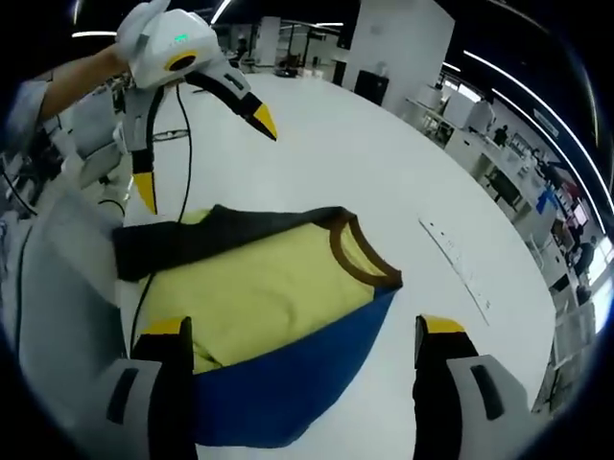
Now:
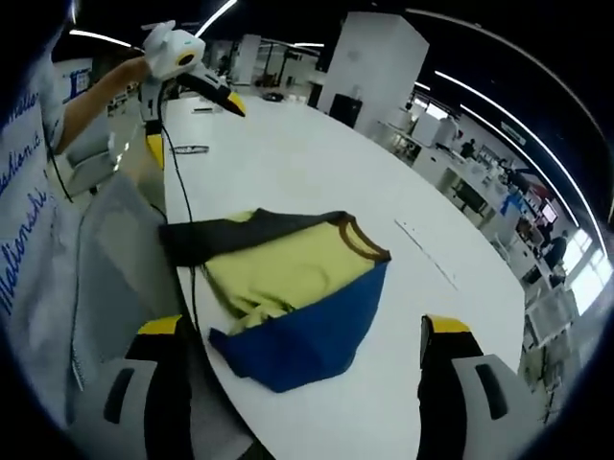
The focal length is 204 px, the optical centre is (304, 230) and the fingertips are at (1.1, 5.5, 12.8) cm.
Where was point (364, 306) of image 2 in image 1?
[343, 359]
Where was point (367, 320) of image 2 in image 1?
[347, 377]
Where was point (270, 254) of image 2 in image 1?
[219, 272]
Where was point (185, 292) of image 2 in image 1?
[124, 318]
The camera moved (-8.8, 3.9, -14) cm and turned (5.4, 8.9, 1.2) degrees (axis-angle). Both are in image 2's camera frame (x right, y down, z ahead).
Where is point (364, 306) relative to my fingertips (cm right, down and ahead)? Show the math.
Same point in image 1: (343, 359)
Lens distortion: too large to triangulate
Depth ≈ 32.2 cm
Right of the camera ≈ 10.3 cm
Down from the camera ≈ 13.1 cm
Offset = (right, down, depth) - fingertips = (10.3, 13.1, 32.2) - (1.1, 5.5, 12.8) = (9.2, 7.6, 19.4) cm
Between the fingers? no
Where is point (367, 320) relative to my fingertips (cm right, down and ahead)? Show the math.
Same point in image 1: (347, 377)
Lens distortion: too large to triangulate
Depth ≈ 30.1 cm
Right of the camera ≈ 10.5 cm
Down from the camera ≈ 15.0 cm
Offset = (right, down, depth) - fingertips = (10.5, 15.0, 30.1) - (1.1, 5.5, 12.8) = (9.4, 9.5, 17.3) cm
Between the fingers? no
